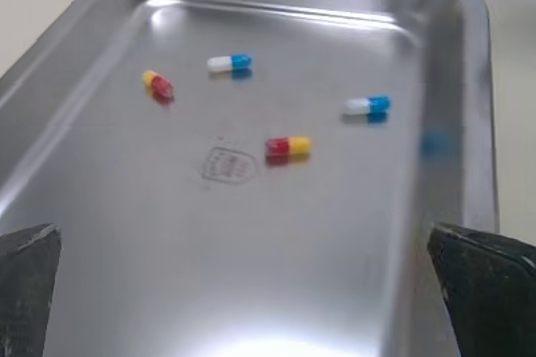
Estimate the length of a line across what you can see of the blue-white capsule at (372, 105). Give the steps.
Real size ≈ 2.1 cm
Edge pixels: (345, 105), (390, 105)
Size in pixels = 390 - 345 = 45 px
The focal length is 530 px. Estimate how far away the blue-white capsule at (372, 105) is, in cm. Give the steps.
Depth = focal length * real size / size in pixels = 530 * 2.1 / 45 = 24.7 cm
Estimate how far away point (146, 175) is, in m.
0.234
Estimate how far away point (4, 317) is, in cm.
7.2
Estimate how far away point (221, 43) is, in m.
0.298
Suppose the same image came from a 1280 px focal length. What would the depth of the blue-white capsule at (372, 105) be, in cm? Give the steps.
Depth = focal length * real size / size in pixels = 1280 * 2.1 / 45 = 59.7 cm
